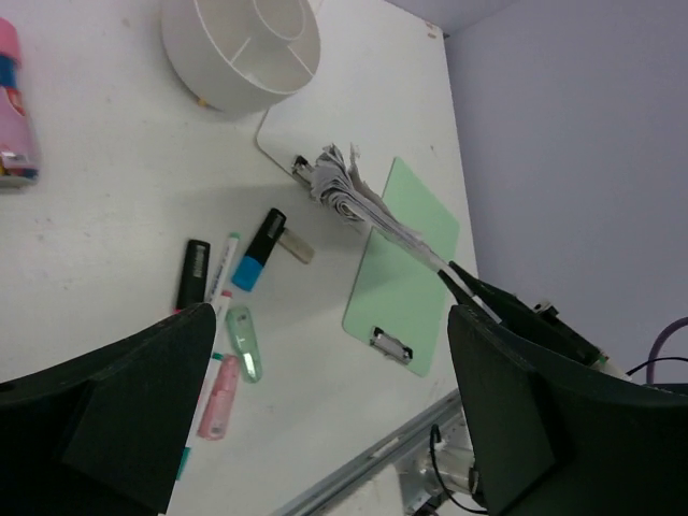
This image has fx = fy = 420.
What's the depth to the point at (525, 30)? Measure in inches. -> 31.2 in
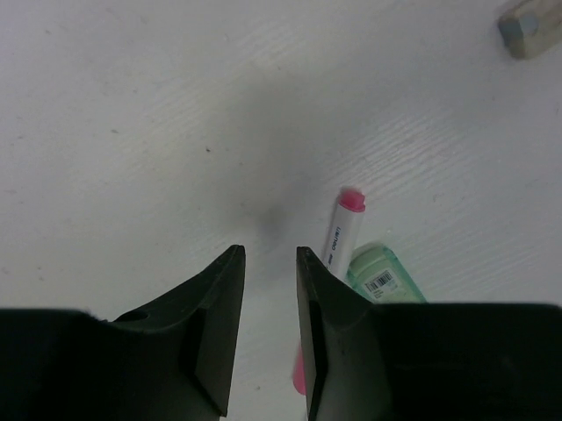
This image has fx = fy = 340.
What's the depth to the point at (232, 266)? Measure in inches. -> 4.6 in
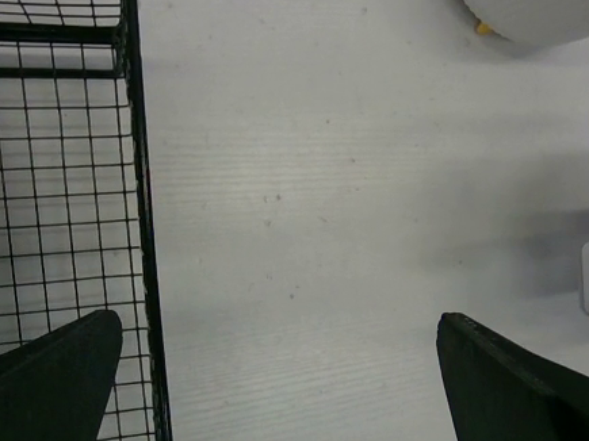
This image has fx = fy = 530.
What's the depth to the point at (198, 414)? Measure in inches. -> 11.5 in
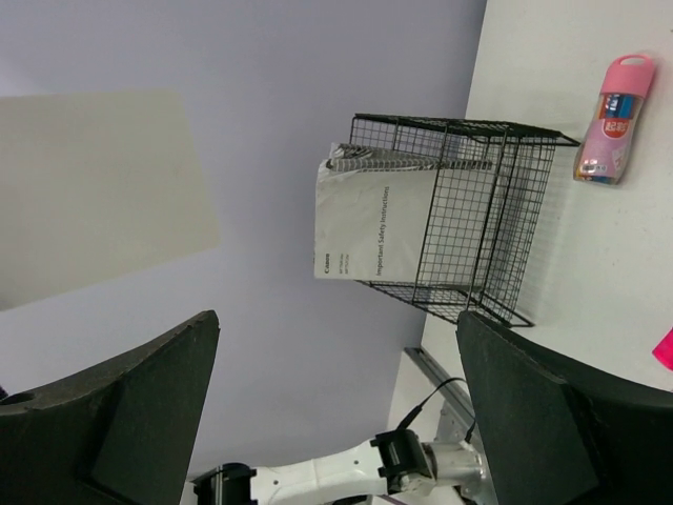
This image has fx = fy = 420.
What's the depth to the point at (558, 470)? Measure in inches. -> 3.2 in
